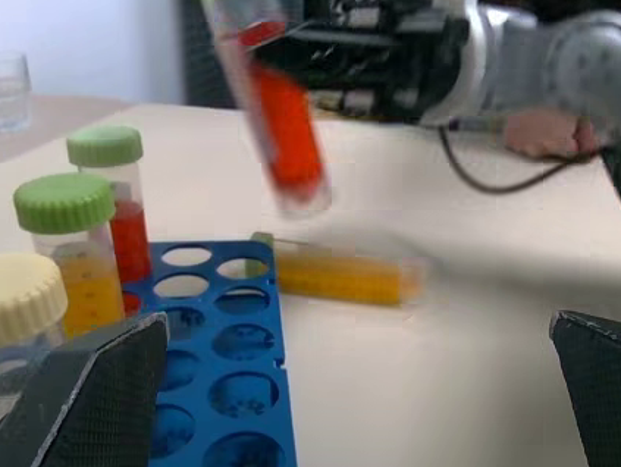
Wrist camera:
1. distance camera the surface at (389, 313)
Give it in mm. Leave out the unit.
350
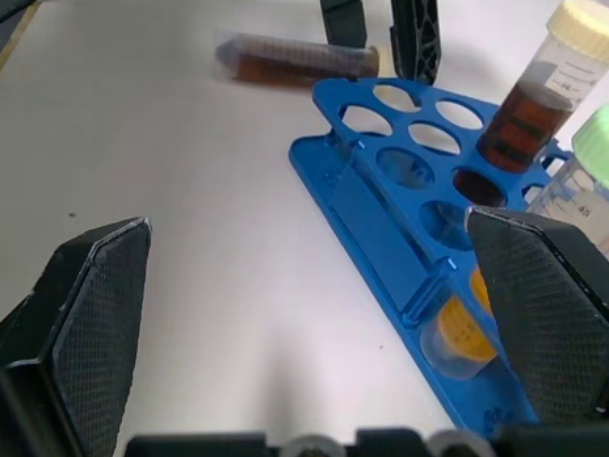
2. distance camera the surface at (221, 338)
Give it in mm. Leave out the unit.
197
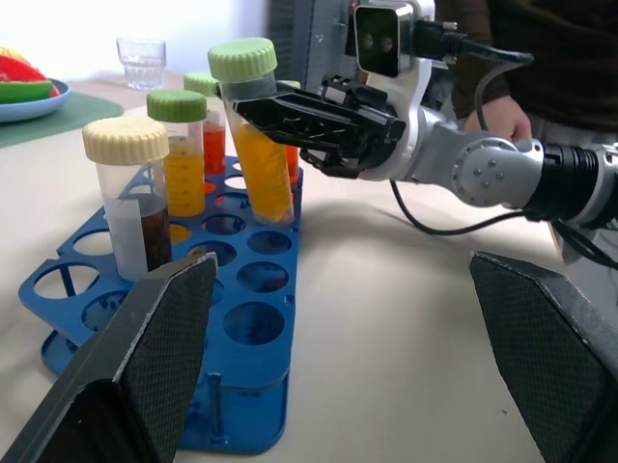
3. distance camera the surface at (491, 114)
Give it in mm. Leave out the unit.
650
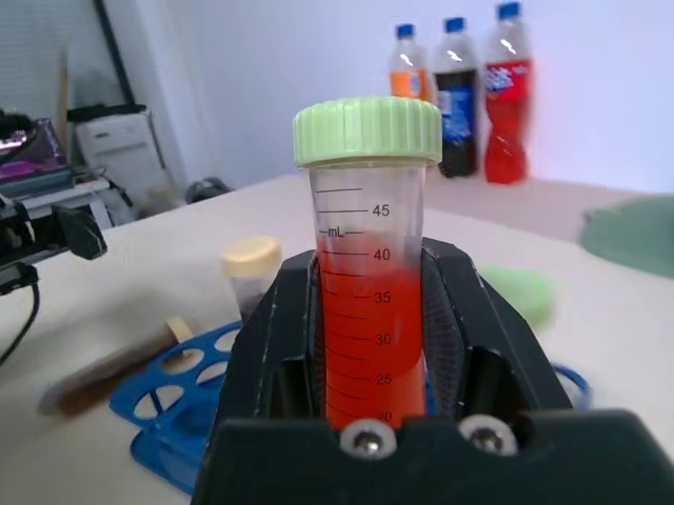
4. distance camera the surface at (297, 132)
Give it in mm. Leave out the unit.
88
